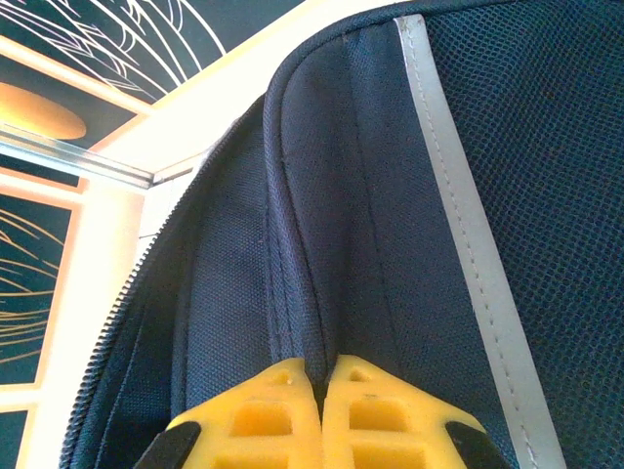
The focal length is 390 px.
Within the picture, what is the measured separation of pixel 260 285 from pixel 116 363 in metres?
0.045

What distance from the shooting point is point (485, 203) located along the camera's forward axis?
0.382ft

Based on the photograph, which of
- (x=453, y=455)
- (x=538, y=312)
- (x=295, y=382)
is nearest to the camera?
(x=453, y=455)

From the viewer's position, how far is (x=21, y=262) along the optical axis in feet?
2.130

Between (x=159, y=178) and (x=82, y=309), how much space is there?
0.280 m

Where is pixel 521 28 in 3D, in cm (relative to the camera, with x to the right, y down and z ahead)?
(7.0, -6.8, 12.8)

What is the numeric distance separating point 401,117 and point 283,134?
43 millimetres

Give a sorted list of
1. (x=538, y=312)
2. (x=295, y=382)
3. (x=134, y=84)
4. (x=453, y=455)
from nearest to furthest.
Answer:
(x=453, y=455) → (x=295, y=382) → (x=538, y=312) → (x=134, y=84)

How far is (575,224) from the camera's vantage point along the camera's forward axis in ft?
0.367

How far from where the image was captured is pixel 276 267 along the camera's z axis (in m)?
0.108

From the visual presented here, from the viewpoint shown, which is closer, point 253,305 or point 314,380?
point 314,380

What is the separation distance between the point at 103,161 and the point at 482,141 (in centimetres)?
76.9

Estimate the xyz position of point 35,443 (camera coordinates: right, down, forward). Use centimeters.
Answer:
(-46.0, 34.7, 63.3)

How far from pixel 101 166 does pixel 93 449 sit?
2.437 ft

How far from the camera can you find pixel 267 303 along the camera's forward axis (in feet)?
0.358

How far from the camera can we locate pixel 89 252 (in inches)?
28.46

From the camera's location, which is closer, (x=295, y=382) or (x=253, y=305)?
(x=295, y=382)

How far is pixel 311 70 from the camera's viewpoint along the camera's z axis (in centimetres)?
12.4

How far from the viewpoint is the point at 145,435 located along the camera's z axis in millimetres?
114

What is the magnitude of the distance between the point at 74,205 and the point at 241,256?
73.4cm

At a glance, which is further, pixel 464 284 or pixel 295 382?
pixel 464 284

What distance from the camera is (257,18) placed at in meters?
0.367

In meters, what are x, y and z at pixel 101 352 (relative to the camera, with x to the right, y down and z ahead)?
(-0.056, 0.031, 0.102)
